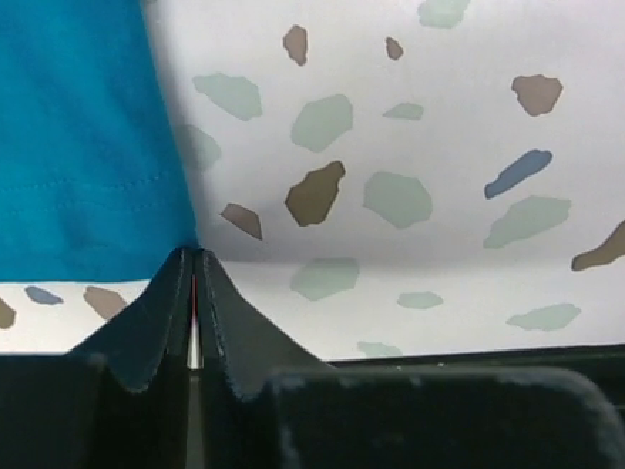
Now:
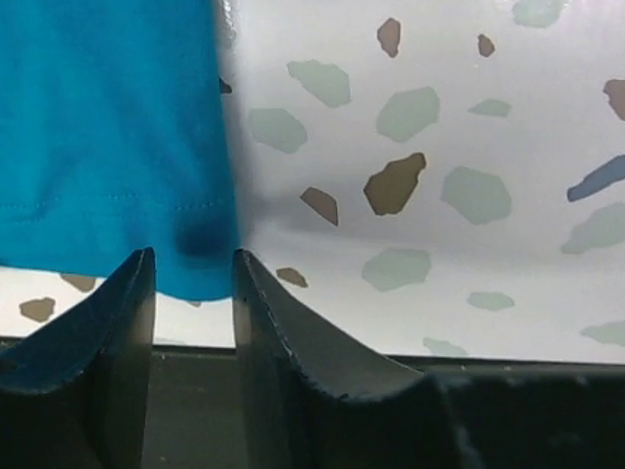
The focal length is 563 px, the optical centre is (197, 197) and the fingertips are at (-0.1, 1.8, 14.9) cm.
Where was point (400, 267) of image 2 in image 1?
[329, 276]
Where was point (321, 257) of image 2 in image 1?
[247, 273]
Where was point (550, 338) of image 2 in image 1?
[479, 330]
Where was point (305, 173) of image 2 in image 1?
[223, 189]
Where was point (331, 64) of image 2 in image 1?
[238, 77]
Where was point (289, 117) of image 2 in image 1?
[200, 133]
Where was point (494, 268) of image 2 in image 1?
[421, 269]
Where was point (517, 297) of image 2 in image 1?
[445, 294]
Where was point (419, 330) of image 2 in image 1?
[353, 334]
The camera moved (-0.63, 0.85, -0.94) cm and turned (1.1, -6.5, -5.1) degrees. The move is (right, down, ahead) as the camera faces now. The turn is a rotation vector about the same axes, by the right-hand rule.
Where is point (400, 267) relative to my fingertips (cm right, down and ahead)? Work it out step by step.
Match in image 1: (329, 276)
Lens distortion: small
With the camera's turn undone = (329, 276) rotated by (-1.1, 6.5, 5.1) degrees = (391, 305)
Shift in y = 305 - 267 = 38 px
Pixels from centre = 305 - 197 = 108 px
Depth = (focal length * move down - pixels from centre * move ahead) / shift = (563 * 0.85 - 108 * (-0.94)) / 38 = (478.55 - (-101.52)) / 38 = 580.07 / 38 = 15.3 cm
Right of the camera = (x - centre x) * depth / focal length = (400 - 197) * 15.3 / 563 = 5.5 cm
Down from the camera = (y - centre y) * depth / focal length = (267 - 197) * 15.3 / 563 = 1.9 cm
From the fingertips = (right, down, depth) - fingertips = (5.5, 1.9, 15.3) - (-0.1, 1.8, 14.9) = (5.6, 0.1, 0.4) cm
Between the fingers? no
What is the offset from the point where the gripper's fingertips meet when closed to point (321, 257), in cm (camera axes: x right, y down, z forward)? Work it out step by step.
Match in image 1: (247, 273)
Lens distortion: small
With the camera's turn undone = (247, 273) rotated by (-1.1, 6.5, 5.1) degrees = (305, 292)
Shift in y = 292 - 257 = 35 px
Pixels from centre = 292 - 197 = 95 px
Depth = (focal length * move down - pixels from centre * move ahead) / shift = (563 * 0.85 - 95 * (-0.94)) / 35 = (478.55 - (-89.3)) / 35 = 567.85 / 35 = 16.2 cm
Right of the camera = (x - centre x) * depth / focal length = (321 - 197) * 16.2 / 563 = 3.6 cm
Down from the camera = (y - centre y) * depth / focal length = (257 - 197) * 16.2 / 563 = 1.7 cm
From the fingertips = (right, down, depth) - fingertips = (3.6, 1.7, 16.2) - (-0.1, 1.8, 14.9) = (3.7, -0.1, 1.3) cm
Between the fingers? maybe
